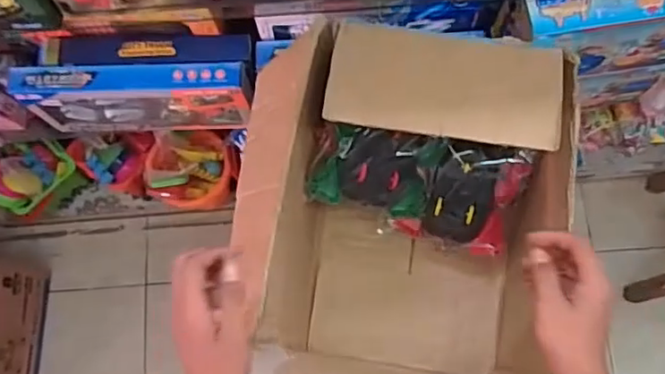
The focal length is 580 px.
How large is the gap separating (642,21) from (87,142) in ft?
3.697

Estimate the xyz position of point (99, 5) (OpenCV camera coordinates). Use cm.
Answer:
(-28.2, -21.9, 72.9)

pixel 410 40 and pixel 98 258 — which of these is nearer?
pixel 410 40

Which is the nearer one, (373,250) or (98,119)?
(373,250)

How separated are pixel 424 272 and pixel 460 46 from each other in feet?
1.108

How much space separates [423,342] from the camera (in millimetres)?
829

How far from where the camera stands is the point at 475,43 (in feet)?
2.223

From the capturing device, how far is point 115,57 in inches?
36.65

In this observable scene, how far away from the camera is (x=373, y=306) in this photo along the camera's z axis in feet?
2.792

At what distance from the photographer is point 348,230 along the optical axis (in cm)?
87.4

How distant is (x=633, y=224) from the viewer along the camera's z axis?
1.510 m

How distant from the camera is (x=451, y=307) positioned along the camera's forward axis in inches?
32.93

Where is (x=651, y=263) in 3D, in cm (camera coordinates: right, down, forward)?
(85.7, 20.6, 152.6)

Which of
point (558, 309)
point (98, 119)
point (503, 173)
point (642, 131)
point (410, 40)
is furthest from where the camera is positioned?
point (642, 131)

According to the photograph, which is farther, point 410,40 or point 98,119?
point 98,119

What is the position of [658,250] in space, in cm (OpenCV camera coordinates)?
(87.4, 17.0, 152.4)

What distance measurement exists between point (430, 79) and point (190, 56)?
40.3 cm

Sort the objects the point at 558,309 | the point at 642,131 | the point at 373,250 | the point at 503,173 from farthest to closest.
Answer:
the point at 642,131
the point at 373,250
the point at 503,173
the point at 558,309

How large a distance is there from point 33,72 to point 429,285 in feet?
2.206

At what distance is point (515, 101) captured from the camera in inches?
25.85

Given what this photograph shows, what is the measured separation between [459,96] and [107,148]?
0.952 m

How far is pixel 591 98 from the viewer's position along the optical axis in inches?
38.26

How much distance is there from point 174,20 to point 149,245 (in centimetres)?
79.6
